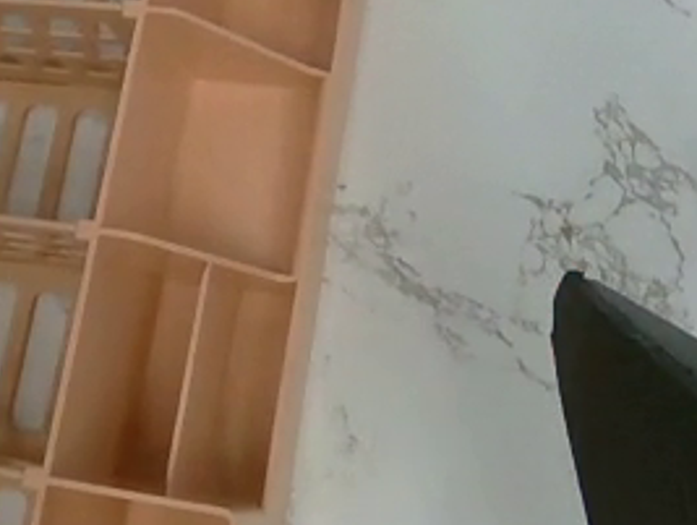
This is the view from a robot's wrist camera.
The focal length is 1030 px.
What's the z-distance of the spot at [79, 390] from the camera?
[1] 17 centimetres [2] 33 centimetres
2
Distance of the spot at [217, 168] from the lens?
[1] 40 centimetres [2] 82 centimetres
1
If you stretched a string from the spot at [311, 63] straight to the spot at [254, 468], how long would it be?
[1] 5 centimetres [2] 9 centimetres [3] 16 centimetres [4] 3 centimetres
3
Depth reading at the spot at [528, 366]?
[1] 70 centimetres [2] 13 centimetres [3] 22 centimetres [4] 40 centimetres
4
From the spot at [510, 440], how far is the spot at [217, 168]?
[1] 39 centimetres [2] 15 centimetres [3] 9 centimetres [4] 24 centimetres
2
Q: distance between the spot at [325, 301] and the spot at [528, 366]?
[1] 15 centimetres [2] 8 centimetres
2
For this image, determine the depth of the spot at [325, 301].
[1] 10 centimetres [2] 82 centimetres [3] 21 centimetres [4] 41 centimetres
4
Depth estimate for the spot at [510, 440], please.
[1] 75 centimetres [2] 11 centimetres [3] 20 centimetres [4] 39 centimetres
4
